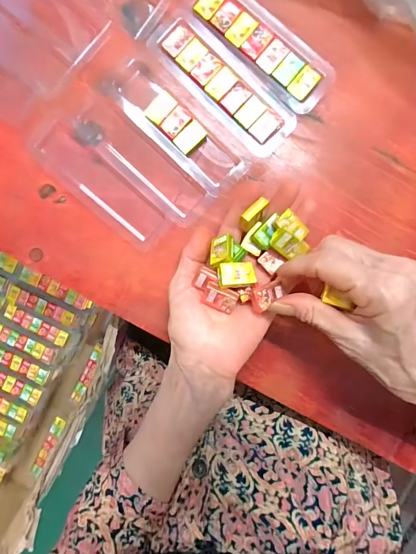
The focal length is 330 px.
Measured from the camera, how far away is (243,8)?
27.4cm

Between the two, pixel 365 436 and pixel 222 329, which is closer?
pixel 222 329

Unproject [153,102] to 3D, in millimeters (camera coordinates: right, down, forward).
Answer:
(-46, -148, 278)

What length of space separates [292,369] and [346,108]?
0.232m

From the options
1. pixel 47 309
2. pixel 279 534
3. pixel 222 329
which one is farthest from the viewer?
pixel 47 309

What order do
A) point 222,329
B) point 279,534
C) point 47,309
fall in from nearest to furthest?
1. point 222,329
2. point 279,534
3. point 47,309

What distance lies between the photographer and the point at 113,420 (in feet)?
1.383

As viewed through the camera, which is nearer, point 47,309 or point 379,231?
point 379,231

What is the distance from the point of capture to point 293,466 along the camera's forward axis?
31.5cm

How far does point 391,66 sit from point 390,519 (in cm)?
42.5

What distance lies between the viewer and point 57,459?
14.46 inches

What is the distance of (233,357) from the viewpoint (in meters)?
0.242

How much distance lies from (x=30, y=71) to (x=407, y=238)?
36.3cm

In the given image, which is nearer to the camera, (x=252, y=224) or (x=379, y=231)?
(x=252, y=224)

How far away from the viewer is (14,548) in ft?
1.225

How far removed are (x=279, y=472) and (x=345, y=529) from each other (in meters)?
0.069

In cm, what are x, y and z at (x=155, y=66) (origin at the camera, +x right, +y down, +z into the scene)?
(-4.4, -17.7, 27.7)

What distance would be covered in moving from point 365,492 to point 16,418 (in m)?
0.550

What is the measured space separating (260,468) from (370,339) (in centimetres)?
18.3

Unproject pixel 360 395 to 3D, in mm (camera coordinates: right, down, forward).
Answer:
(135, 104, 299)

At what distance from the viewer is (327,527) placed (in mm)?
290

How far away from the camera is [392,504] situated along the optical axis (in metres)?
0.346

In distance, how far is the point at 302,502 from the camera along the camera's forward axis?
11.66 inches
